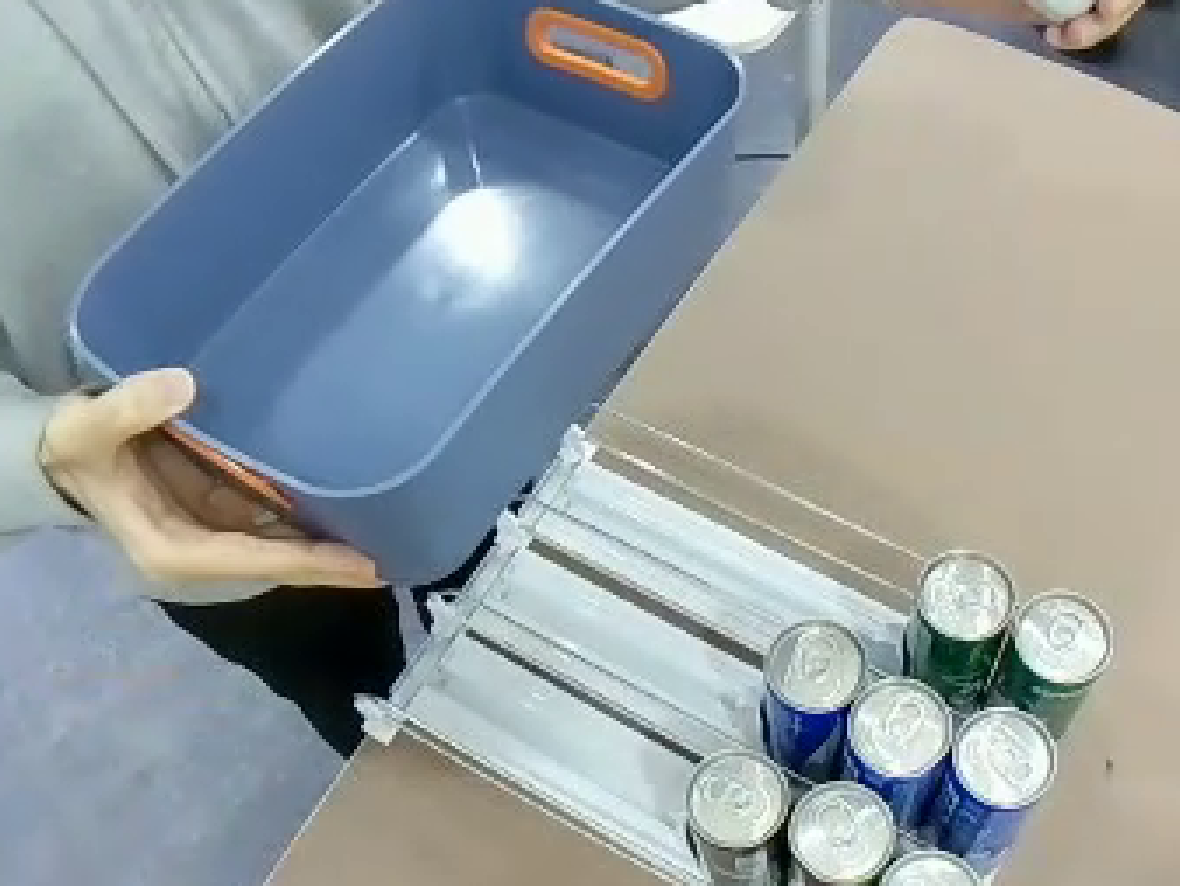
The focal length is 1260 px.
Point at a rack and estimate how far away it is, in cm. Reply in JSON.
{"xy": [593, 660], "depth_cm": 77.8}
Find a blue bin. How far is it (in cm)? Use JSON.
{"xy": [428, 250], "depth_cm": 63.5}
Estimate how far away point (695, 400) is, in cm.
85.8
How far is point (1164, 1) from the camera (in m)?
2.324
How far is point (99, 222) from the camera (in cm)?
58.3
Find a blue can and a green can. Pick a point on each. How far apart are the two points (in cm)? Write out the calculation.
Blue can: pixel (1006, 754), depth: about 59.5 cm
Green can: pixel (957, 625), depth: about 62.6 cm
Difference across the image: about 6.5 cm
Depth difference = 62.6 - 59.5 = 3.1 cm
Total distance = sqrt(difference across the image^2 + depth difference^2) = sqrt(6.5^2 + 3.1^2) = 7.2 cm
